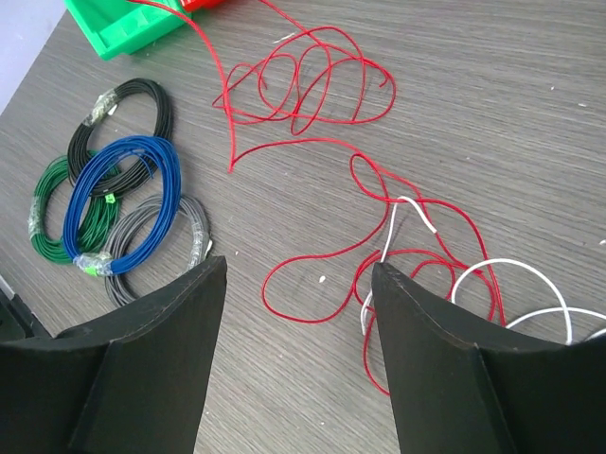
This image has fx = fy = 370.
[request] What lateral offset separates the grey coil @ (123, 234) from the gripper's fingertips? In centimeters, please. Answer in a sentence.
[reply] I need to move sideways to line up with the grey coil @ (123, 234), and the move is 17.3 cm left.
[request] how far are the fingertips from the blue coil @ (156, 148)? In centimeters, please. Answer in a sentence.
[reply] From the end effector fingertips to the blue coil @ (156, 148) it is 25.5 cm.
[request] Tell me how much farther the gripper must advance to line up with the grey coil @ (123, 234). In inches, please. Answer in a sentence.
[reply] Along where the gripper points, the separation between its tips and the grey coil @ (123, 234) is 5.5 in.
